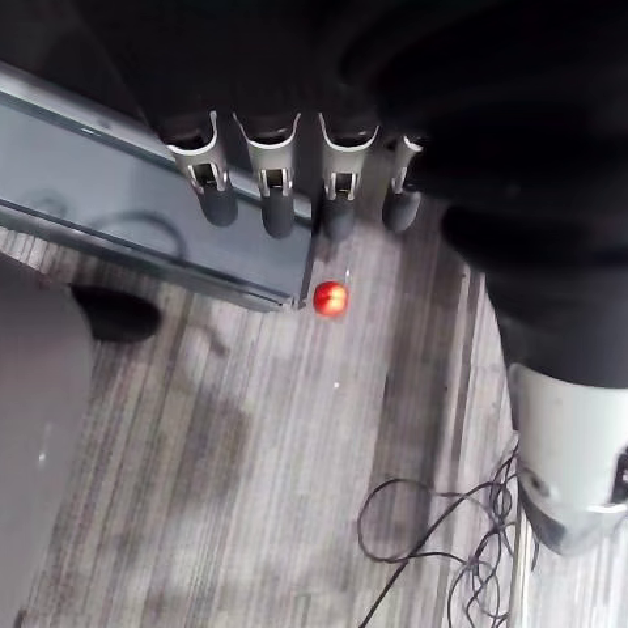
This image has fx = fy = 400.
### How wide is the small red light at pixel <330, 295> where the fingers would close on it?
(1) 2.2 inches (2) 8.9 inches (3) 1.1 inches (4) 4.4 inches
1

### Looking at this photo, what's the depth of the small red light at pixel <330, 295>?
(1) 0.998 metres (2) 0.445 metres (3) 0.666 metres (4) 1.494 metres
3

